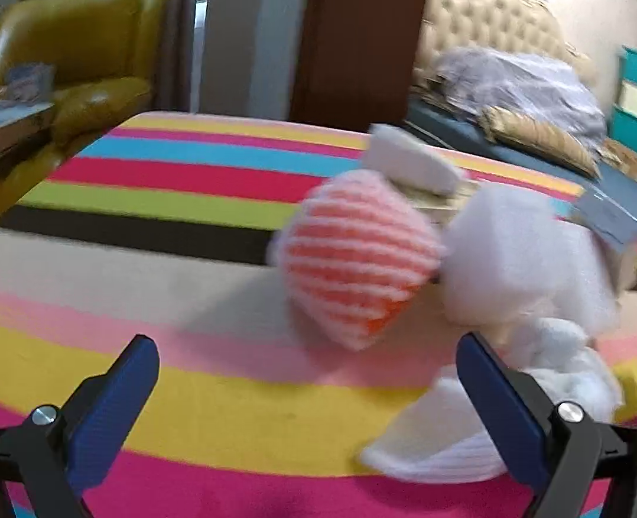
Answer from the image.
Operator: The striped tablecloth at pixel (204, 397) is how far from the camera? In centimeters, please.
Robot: 14.8 cm
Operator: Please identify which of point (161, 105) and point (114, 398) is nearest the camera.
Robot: point (114, 398)
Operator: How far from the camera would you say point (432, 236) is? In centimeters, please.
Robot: 17.7 cm
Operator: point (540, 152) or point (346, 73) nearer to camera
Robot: point (346, 73)
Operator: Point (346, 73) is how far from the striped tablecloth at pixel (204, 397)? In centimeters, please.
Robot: 72.6 cm
